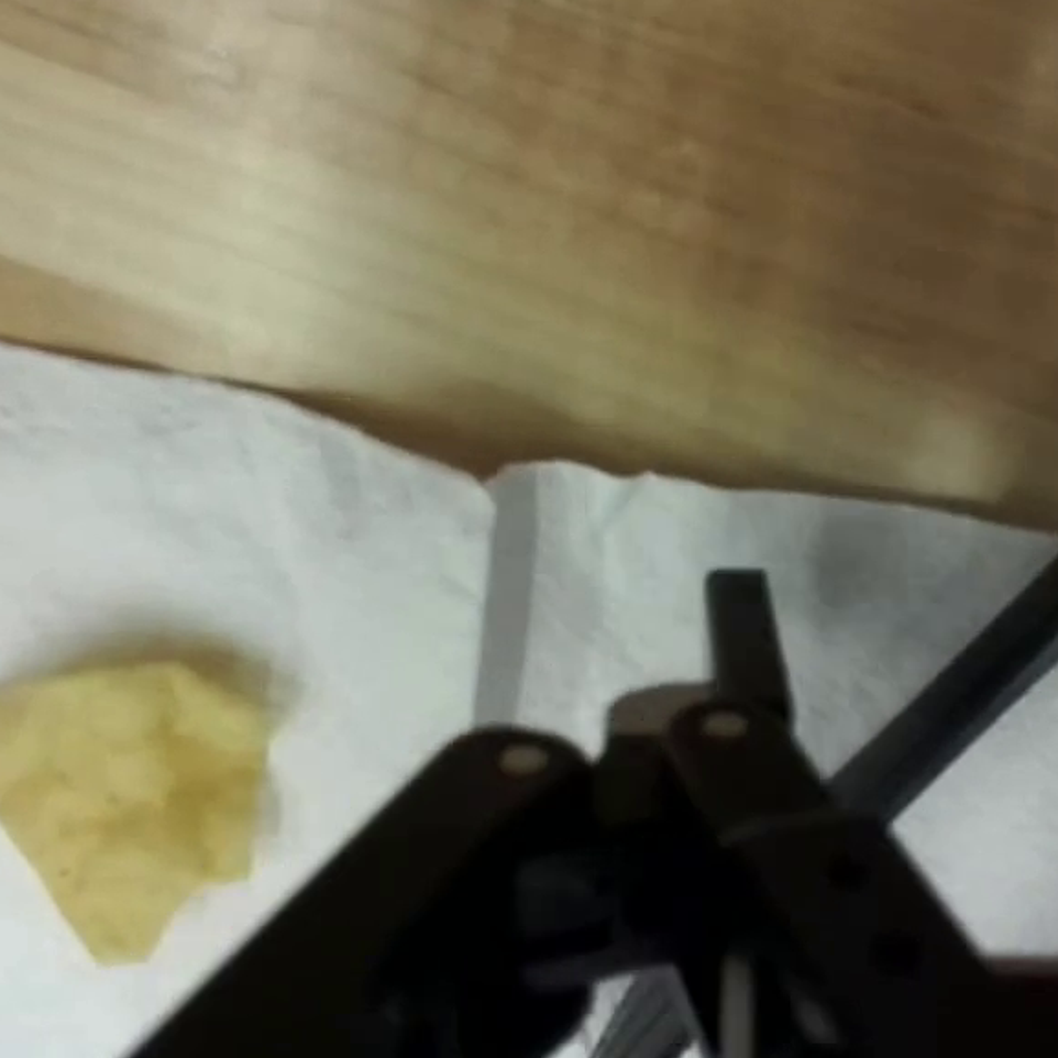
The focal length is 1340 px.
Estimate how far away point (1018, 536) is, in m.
0.176
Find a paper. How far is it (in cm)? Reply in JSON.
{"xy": [373, 642], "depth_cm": 19.1}
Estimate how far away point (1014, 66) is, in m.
0.154
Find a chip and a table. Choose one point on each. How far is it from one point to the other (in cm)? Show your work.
Chip: pixel (123, 794), depth ≈ 19.7 cm
Table: pixel (631, 200), depth ≈ 16.4 cm
Gap across the image ≈ 11.0 cm
Depth gap = 19.7 - 16.4 = 3.3 cm
Distance = √(gap across the image² + depth gap²) = √(11.0² + 3.3²) = 11.5 cm
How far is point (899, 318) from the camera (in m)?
0.167
